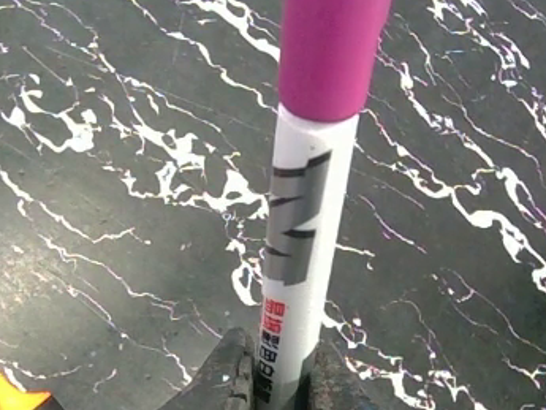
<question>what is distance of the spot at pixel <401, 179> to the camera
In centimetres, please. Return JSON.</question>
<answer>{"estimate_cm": 42.4}</answer>
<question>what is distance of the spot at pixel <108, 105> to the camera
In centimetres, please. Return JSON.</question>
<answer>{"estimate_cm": 35.3}</answer>
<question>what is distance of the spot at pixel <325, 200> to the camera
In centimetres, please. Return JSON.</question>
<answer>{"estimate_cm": 9.0}</answer>
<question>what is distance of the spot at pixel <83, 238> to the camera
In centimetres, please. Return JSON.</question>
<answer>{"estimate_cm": 31.8}</answer>
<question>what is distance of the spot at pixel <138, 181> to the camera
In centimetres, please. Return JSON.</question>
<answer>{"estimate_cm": 34.3}</answer>
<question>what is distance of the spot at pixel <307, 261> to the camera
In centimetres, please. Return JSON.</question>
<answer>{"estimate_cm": 9.8}</answer>
